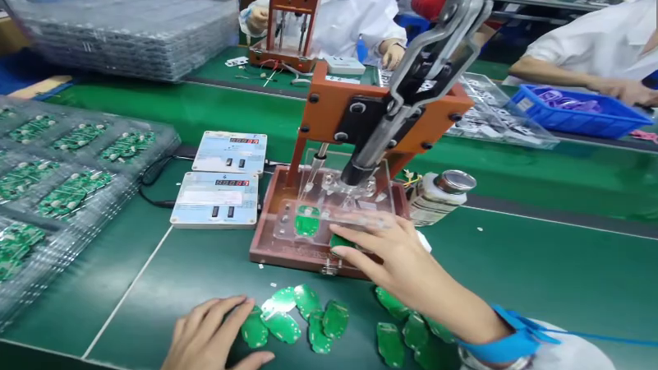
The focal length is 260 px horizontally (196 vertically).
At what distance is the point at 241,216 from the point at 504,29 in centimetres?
584.2

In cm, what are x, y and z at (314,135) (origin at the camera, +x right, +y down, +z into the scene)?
(-1.4, -6.2, 23.8)

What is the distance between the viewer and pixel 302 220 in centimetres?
30.3

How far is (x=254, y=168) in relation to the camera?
412 millimetres

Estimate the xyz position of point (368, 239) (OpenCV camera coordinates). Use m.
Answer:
(0.036, 0.070, 0.269)

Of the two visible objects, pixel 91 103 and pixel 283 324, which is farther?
pixel 91 103

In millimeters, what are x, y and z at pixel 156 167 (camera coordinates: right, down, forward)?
(-293, -40, 387)

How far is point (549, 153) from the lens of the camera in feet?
2.523

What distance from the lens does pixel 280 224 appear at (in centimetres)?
31.2

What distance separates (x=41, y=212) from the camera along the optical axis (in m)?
0.281

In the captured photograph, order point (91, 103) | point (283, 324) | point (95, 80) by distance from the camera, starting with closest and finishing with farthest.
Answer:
1. point (283, 324)
2. point (95, 80)
3. point (91, 103)

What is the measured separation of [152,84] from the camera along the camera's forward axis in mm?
623

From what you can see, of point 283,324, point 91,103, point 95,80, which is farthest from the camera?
point 91,103

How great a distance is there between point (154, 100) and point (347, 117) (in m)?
0.740

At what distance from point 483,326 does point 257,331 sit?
0.212 meters

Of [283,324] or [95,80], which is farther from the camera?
[95,80]

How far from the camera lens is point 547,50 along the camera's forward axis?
1006 millimetres

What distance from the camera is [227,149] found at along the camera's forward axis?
424 millimetres

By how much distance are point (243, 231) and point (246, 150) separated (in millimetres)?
185

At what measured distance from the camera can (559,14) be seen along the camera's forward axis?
3.677 m

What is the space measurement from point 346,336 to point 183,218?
0.887 ft

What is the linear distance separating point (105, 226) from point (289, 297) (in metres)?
0.287
